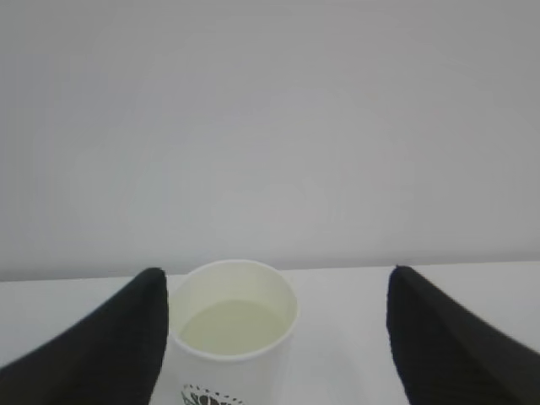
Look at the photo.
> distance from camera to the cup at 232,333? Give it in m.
It's roughly 0.269 m from the lens.
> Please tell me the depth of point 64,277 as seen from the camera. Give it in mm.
It's roughly 479 mm from the lens.
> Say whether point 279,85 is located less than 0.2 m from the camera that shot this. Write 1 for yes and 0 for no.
0
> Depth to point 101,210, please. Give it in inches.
About 17.6 in from the camera.
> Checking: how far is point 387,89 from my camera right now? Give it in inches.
Depth: 16.3 in.
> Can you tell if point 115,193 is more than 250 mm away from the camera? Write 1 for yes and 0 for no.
1
